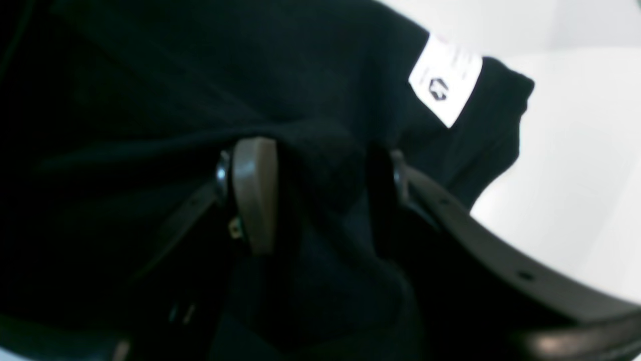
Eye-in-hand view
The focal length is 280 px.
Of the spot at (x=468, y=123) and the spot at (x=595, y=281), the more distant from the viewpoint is the spot at (x=595, y=281).
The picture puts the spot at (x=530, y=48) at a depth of 16.7 cm.
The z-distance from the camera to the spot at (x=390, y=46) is 13.5 cm.
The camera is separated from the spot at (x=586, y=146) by 18.2 cm.
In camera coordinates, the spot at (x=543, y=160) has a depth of 17.8 cm.
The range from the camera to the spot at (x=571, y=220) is 18.7 cm.
